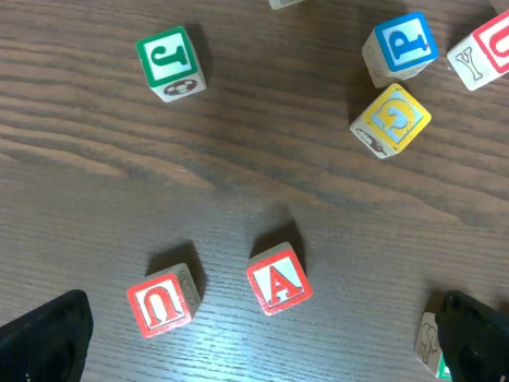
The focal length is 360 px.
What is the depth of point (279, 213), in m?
0.23
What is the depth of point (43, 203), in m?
0.23
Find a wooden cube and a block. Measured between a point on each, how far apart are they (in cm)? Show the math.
Wooden cube: at (165, 298), depth ≈ 19.9 cm
Block: at (501, 44), depth ≈ 20.1 cm
Gap in the image plane ≈ 24.0 cm
Depth gap = 20.1 - 19.9 = 0.2 cm
Straight-line distance = √(gap in the image plane² + depth gap²) = √(24.0² + 0.2²) = 24.0 cm
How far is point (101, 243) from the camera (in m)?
0.23
